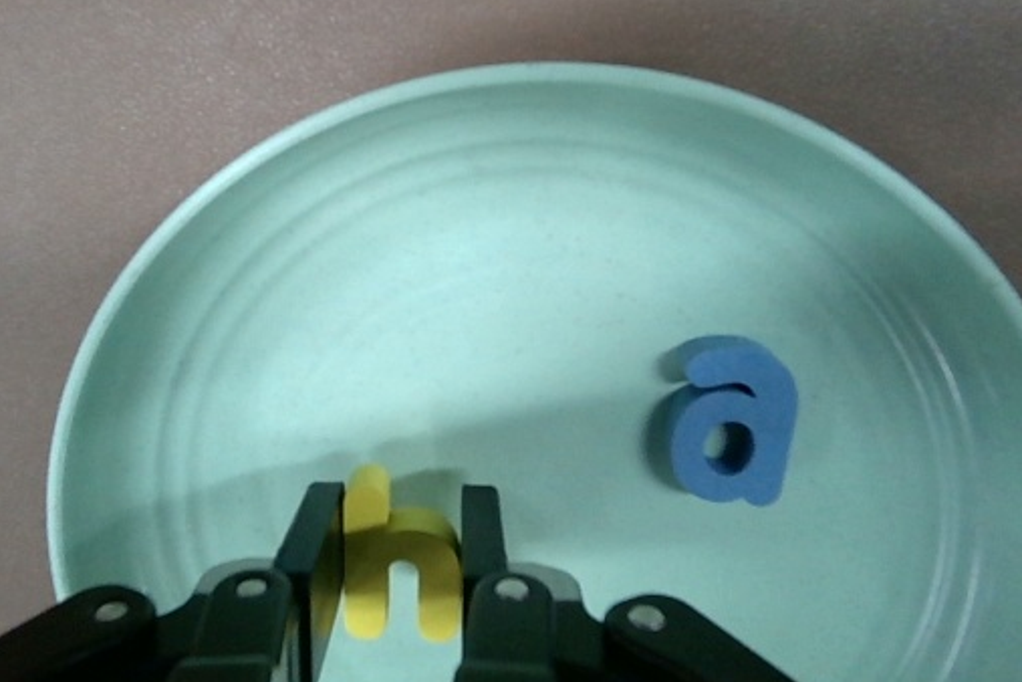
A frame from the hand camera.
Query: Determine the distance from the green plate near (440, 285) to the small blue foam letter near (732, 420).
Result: Approximately 2.5 inches
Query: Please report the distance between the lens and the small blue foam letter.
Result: Approximately 6.1 inches
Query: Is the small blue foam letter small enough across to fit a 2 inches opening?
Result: Yes
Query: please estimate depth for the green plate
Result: Approximately 6.4 inches
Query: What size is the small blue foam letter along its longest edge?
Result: Approximately 1.3 inches
